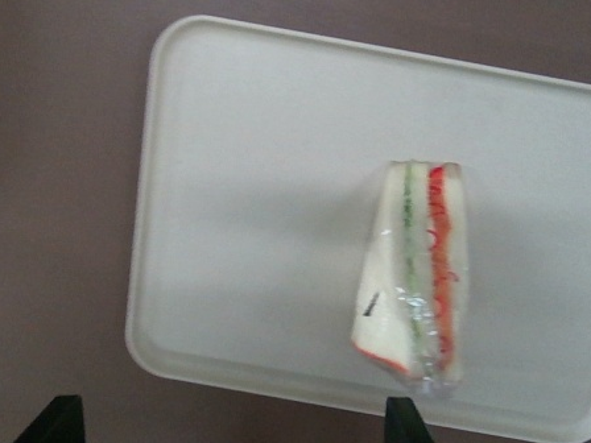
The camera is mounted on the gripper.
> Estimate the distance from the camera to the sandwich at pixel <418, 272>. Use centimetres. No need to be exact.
31
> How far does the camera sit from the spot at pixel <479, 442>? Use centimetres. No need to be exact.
41
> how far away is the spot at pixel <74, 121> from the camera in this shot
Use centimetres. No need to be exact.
35
